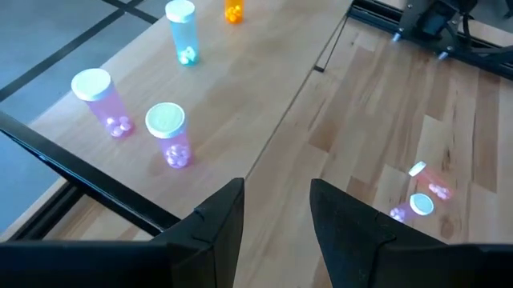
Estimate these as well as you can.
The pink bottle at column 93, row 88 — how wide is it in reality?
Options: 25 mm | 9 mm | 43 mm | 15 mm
25 mm
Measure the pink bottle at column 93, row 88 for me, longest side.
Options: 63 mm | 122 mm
63 mm
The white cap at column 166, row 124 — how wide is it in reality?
26 mm
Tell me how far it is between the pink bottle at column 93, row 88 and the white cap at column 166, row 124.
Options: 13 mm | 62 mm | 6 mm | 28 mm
62 mm
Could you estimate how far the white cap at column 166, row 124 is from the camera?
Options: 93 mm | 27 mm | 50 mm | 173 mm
173 mm
